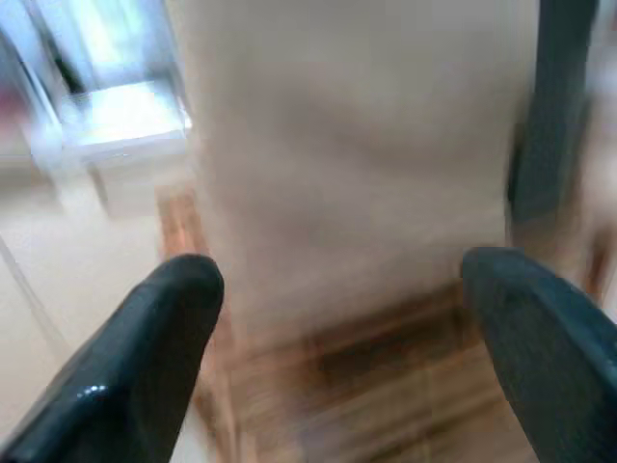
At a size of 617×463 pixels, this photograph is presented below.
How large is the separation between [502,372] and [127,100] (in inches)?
36.84

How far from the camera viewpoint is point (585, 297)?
0.229ft

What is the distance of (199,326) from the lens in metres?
0.087

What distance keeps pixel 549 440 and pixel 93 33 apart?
108.7cm

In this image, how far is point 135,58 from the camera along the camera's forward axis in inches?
36.21

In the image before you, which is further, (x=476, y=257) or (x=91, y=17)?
(x=91, y=17)

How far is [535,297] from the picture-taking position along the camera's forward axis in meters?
0.071

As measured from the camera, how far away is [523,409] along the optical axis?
0.251ft

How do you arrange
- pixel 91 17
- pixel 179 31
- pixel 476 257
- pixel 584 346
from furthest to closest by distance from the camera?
pixel 91 17
pixel 179 31
pixel 476 257
pixel 584 346

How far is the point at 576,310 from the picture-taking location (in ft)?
0.215

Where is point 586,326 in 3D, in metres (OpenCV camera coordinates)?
(0.043, 0.015, 0.062)

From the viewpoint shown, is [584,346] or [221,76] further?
[221,76]

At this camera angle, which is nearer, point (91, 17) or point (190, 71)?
point (190, 71)

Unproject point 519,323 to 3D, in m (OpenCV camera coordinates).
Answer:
(0.039, 0.018, 0.075)

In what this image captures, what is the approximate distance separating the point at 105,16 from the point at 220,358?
0.858 metres

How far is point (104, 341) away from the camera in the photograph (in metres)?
0.062

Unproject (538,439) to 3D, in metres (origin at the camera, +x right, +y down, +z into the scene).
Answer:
(0.041, 0.038, 0.072)

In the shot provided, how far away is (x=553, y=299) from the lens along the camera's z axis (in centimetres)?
6.9

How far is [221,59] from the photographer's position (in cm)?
27.8

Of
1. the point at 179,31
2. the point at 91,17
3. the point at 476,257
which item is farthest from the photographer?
the point at 91,17

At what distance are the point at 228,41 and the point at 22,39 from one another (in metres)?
0.855

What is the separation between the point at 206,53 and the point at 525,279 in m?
0.267

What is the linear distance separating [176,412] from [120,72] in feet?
3.394
